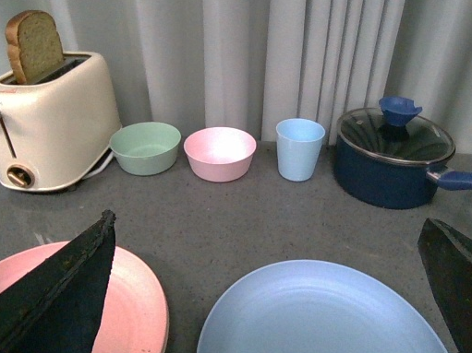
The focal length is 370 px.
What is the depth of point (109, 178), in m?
0.583
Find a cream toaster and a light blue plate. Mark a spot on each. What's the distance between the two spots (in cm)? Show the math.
Cream toaster: at (47, 130), depth ≈ 49.3 cm
Light blue plate: at (306, 311), depth ≈ 37.8 cm
Difference in the image plane ≈ 37.8 cm
Depth difference = 49.3 − 37.8 = 11.5 cm
Total distance = √(difference in the image plane² + depth difference²) = √(37.8² + 11.5²) = 39.5 cm
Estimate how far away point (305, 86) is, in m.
0.624
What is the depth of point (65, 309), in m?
0.074
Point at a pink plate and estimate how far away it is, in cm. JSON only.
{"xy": [132, 335], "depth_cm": 34.6}
